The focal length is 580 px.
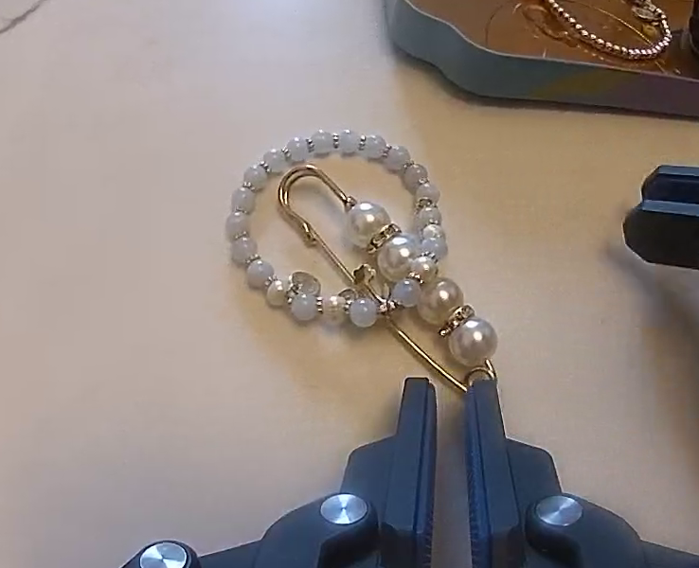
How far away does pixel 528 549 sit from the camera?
7.4 centimetres

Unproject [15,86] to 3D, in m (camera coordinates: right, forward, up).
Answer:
(-0.114, 0.164, 0.062)

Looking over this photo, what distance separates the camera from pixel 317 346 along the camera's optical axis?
13.7cm

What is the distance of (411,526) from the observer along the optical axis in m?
0.078

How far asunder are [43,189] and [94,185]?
17 millimetres

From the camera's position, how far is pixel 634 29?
0.196 m

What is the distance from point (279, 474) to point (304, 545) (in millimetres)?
51

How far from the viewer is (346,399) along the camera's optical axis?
0.132 m

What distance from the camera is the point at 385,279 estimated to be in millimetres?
143

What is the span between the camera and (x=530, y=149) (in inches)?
6.52

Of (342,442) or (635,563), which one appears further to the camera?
(342,442)

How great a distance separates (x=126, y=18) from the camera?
179 mm

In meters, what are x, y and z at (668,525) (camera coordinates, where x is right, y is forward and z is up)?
(0.076, 0.120, -0.062)

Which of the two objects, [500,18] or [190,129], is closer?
[190,129]

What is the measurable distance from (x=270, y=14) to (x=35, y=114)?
0.280 feet

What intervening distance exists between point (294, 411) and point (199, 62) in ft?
0.367

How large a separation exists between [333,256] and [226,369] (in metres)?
0.038

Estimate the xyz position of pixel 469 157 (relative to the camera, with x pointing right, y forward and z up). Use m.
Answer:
(0.034, 0.162, 0.036)

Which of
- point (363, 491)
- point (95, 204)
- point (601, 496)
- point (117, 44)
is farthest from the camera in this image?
point (117, 44)

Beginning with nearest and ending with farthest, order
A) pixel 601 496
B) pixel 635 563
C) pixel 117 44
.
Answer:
pixel 635 563
pixel 601 496
pixel 117 44

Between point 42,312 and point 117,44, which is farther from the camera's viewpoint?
point 117,44

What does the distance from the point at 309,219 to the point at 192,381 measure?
2.00 inches

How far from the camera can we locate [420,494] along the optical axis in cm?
8.7
